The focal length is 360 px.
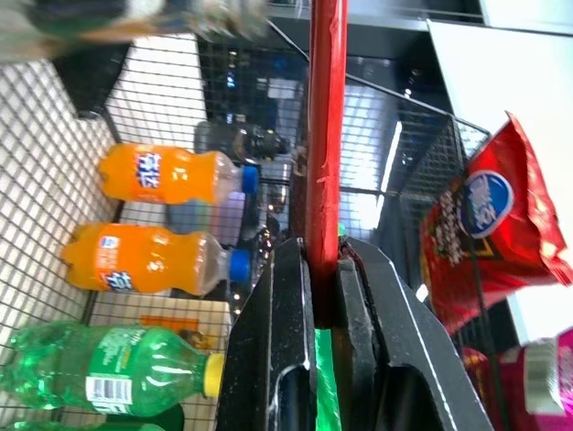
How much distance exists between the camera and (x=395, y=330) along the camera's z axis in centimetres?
6.2

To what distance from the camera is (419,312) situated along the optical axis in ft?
0.220

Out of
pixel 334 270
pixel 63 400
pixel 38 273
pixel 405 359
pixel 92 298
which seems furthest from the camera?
pixel 92 298

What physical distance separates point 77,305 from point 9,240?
0.394 feet

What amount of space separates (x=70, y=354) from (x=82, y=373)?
0.020 m

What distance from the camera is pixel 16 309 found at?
0.259m

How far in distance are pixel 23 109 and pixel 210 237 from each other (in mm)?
168

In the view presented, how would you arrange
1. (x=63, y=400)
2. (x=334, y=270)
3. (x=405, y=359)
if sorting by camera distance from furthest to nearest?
1. (x=63, y=400)
2. (x=334, y=270)
3. (x=405, y=359)

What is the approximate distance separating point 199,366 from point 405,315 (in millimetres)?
226

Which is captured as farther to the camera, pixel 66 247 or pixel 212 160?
pixel 212 160

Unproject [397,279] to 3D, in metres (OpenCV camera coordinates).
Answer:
(0.023, 0.013, 0.074)

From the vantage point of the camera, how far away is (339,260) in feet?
0.266

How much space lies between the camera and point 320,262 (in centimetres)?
7.9

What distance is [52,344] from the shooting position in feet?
0.840

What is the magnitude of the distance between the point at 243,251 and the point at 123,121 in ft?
0.729

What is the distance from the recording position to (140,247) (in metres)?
0.306

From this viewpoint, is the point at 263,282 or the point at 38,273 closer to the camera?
the point at 263,282

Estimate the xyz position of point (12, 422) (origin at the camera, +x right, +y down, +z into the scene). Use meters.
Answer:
(-0.192, 0.145, 0.246)

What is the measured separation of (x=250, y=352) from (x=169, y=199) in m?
0.321

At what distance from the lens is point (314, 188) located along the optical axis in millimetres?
76

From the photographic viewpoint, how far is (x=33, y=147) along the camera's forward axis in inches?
10.17

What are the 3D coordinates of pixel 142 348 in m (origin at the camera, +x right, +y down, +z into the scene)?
(-0.103, 0.095, 0.254)
